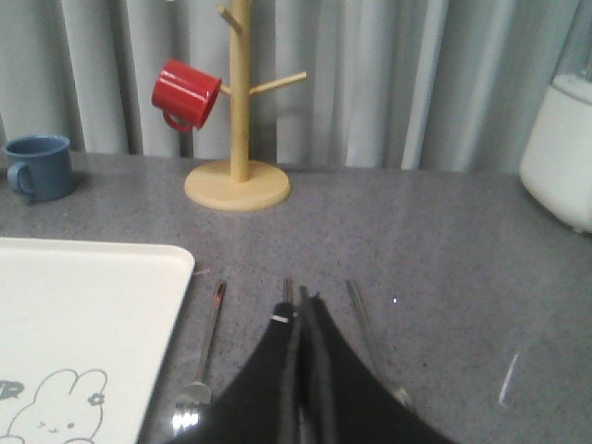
jaw tips to the fork at pixel (194, 400) forward along the gripper's pointing direction	6.7 inches
the fork at pixel (194, 400) lateral side vs the fingertips	left
